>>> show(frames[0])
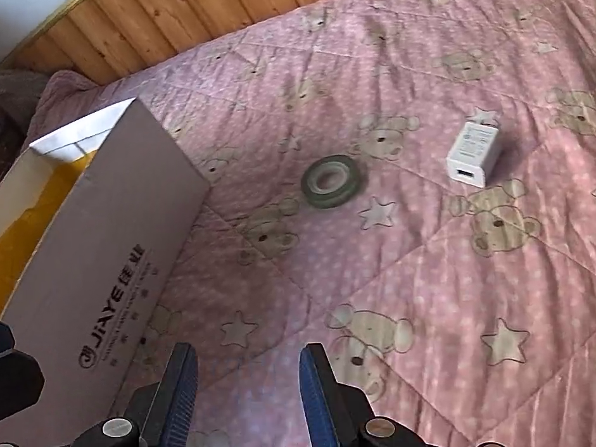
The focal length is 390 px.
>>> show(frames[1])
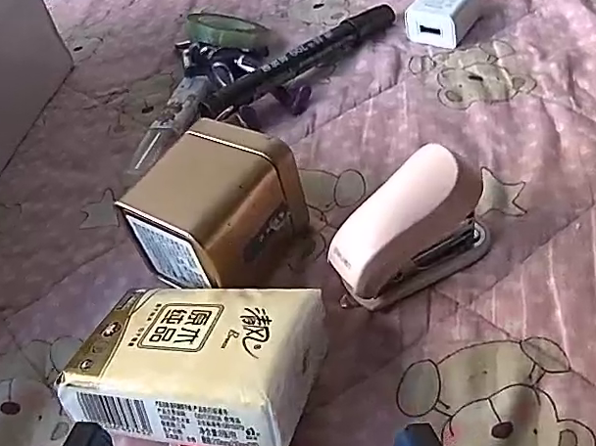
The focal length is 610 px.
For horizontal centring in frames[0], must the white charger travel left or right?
left
